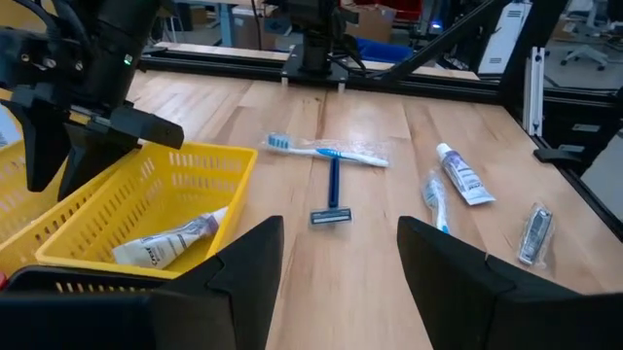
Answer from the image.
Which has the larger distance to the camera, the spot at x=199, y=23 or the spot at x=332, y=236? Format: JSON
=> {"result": "spot at x=199, y=23"}
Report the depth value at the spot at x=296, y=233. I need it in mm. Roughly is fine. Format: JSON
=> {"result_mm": 305}
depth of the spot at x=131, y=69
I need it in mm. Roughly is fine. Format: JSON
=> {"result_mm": 281}
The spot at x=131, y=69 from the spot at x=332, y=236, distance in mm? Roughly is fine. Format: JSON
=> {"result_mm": 240}
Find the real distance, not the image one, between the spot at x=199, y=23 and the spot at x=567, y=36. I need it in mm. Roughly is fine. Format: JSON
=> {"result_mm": 4459}
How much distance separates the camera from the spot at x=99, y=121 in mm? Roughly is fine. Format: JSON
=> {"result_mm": 249}
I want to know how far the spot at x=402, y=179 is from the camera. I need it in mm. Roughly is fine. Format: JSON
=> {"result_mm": 385}
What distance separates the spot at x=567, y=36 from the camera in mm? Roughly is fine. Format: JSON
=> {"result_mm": 3872}
